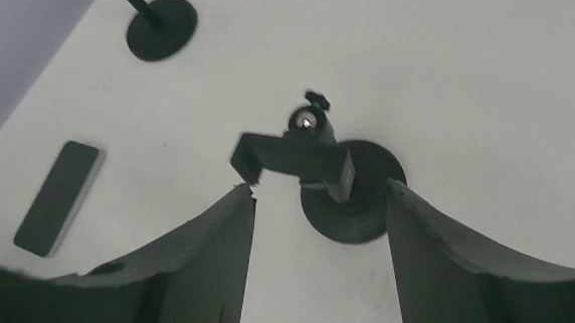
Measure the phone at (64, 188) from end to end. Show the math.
Physical span ≈ 14.5 cm
Opposite edges: (31, 252), (87, 145)
Span in pixels = √((87 − 31)² + (252 − 145)²) = 121 px
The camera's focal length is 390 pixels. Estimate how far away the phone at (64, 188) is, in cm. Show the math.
Depth = focal length × physical span / span in pixels = 390 × 14.5 / 121 = 46.7 cm
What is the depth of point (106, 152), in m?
0.52
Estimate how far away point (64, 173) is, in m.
0.51
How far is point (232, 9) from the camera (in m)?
0.57
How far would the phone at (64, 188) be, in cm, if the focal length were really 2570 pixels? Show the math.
Depth = focal length × physical span / span in pixels = 2570 × 14.5 / 121 = 308.0 cm
